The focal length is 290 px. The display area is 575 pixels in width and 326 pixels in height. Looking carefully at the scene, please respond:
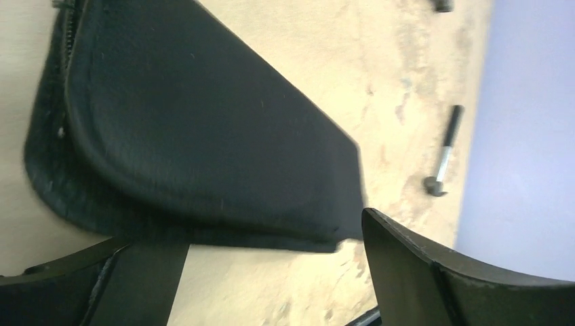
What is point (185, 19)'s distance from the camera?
137 mm

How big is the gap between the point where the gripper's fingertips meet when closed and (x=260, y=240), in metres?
0.068

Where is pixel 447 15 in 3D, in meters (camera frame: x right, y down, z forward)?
(0.227, -0.219, 0.421)

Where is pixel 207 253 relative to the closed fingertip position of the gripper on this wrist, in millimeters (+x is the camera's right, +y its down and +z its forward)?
(-46, 31, 35)

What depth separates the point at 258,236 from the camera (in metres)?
0.201

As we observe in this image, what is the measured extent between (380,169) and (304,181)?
163 millimetres

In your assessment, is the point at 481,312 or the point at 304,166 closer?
the point at 481,312

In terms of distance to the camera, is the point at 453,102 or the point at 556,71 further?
the point at 556,71

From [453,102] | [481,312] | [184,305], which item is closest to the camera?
[481,312]

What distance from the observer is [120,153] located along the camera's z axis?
10.5cm

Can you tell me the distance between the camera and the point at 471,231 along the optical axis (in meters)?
0.612

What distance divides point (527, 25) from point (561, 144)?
242 millimetres

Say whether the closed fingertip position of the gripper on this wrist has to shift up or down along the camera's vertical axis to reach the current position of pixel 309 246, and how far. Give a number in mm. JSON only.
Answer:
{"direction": "down", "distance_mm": 45}

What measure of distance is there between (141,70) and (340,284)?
27.3 centimetres

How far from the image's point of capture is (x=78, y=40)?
100mm

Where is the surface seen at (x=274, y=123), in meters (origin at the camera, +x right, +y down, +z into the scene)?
(-0.011, -0.026, 0.183)

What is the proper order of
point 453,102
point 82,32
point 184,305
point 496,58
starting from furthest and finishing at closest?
point 496,58
point 453,102
point 184,305
point 82,32

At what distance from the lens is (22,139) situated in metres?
0.115

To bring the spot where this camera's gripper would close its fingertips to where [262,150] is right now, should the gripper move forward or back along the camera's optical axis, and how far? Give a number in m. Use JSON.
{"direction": "forward", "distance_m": 0.021}

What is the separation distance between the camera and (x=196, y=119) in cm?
13.4

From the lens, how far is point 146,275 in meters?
0.099

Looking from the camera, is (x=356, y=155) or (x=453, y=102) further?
(x=453, y=102)

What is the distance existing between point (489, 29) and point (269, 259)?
2.212 feet

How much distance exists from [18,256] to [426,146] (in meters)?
0.442

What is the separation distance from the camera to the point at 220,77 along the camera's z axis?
0.496 ft

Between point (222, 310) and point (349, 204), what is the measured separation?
0.131 meters

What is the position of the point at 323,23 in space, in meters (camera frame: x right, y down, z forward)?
(0.025, -0.114, 0.233)
